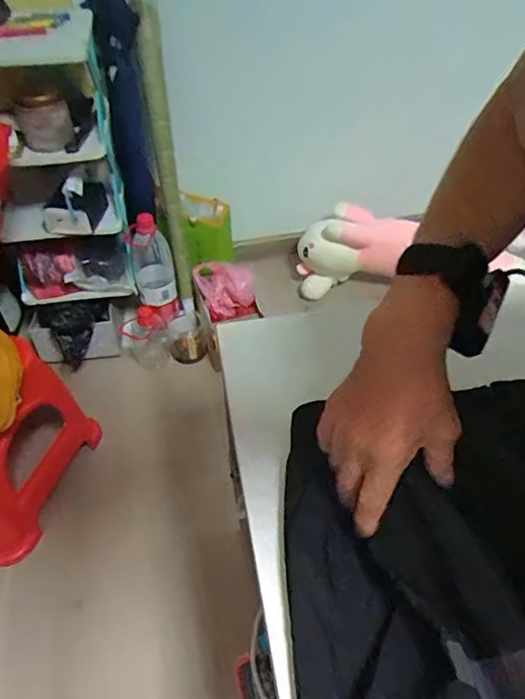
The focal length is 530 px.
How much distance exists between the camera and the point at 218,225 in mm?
1261

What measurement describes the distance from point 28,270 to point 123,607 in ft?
2.272

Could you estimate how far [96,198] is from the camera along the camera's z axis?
112.3 centimetres

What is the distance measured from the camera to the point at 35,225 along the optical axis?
3.334 feet

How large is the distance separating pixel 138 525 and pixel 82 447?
18.7 centimetres

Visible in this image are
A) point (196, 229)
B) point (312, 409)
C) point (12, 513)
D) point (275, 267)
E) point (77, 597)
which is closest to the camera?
point (312, 409)

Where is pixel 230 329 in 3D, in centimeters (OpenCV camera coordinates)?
(-4.0, -2.6, 67.0)

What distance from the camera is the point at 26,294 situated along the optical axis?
3.678 feet

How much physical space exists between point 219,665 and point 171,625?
120 millimetres

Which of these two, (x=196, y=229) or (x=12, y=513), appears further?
(x=196, y=229)

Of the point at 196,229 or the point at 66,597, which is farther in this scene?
the point at 196,229

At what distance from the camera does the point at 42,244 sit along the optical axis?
41.98 inches

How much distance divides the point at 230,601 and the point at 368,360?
760 mm

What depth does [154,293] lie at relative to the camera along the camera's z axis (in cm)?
122.8

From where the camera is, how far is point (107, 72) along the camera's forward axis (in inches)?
43.30

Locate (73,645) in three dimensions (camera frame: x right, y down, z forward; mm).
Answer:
(-337, 527, 953)

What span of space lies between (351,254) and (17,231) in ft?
2.611

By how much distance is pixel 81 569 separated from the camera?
99.9 centimetres

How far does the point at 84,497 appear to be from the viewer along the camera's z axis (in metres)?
1.028

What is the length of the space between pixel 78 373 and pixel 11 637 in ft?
1.677

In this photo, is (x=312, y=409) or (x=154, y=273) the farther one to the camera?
(x=154, y=273)

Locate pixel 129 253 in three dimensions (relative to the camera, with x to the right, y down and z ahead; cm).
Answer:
(-28.6, -20.5, 114.8)

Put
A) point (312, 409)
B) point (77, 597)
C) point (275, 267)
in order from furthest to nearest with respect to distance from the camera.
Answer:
point (275, 267) → point (77, 597) → point (312, 409)
